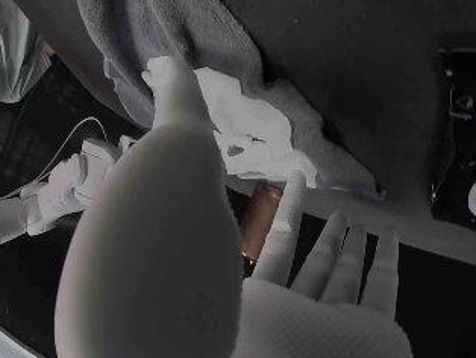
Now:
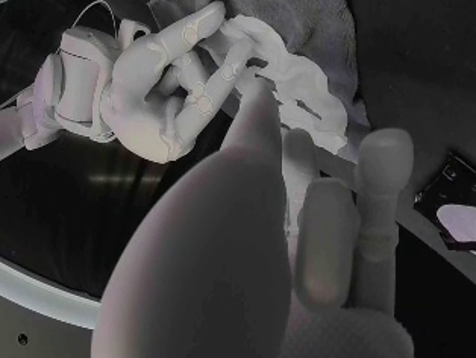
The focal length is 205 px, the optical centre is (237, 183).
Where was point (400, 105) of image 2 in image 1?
[320, 43]
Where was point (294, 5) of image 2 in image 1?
[152, 9]
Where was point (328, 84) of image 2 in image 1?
[242, 87]
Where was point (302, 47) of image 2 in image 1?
[197, 57]
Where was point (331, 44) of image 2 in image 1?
[205, 27]
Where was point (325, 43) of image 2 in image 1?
[201, 31]
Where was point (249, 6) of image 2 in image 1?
[145, 44]
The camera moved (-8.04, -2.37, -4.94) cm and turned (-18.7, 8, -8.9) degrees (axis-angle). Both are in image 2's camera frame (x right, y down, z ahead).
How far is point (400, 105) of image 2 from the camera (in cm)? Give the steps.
Same point in image 1: (320, 43)
Lens distortion: too large to triangulate
Depth by eye ≈ 11.4 cm
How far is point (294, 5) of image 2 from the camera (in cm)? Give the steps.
Same point in image 1: (152, 9)
Lens distortion: too large to triangulate
Depth by eye ≈ 10.7 cm
